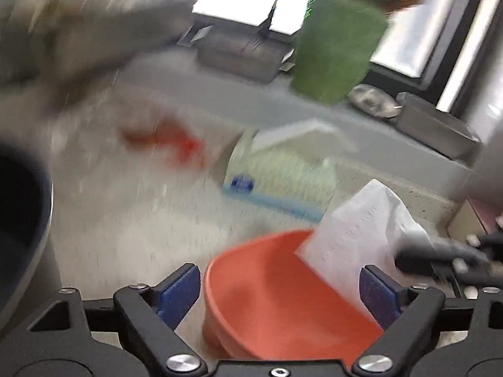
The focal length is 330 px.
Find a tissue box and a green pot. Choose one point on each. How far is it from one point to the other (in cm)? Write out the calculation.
Tissue box: at (280, 176), depth ~ 37.7 cm
Green pot: at (338, 38), depth ~ 38.8 cm
Offset across the image ~ 19.7 cm
Depth offset = 38.8 - 37.7 = 1.1 cm
Total distance = sqrt(offset across the image**2 + depth offset**2) = sqrt(19.7**2 + 1.1**2) = 19.7 cm
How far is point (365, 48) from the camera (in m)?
0.400
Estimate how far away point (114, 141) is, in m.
0.328
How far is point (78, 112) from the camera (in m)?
0.287
